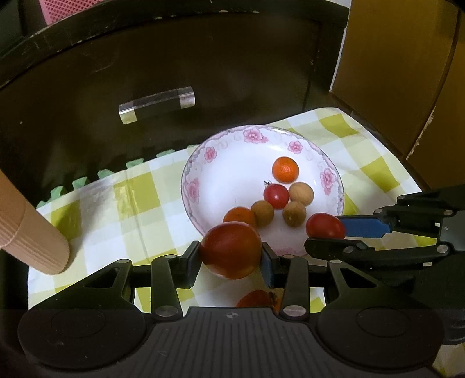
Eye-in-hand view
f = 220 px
Prompt: How wide should I open the fingers to get around the orange fruit at (284, 169), in cm? No need to be exact.
Response: approx. 3 centimetres

Prompt: Please determine how far apart the flowered plate at (225, 174) and the orange fruit at (284, 169) are. Answer in cm. No need to be exact.
Response: approx. 7 centimetres

Prompt: How far should the jaws open to grab the big round red tomato at (230, 251), in cm? No need to be exact.
Response: approx. 4 centimetres

Prompt: Which is farther away in this picture, the big round red tomato at (230, 251) or the orange fruit at (284, 169)?
Response: the orange fruit

Prompt: What's the distance from my viewpoint to the green-checked cloth at (130, 214), in cm? No need to be exact.
Response: approx. 24 centimetres

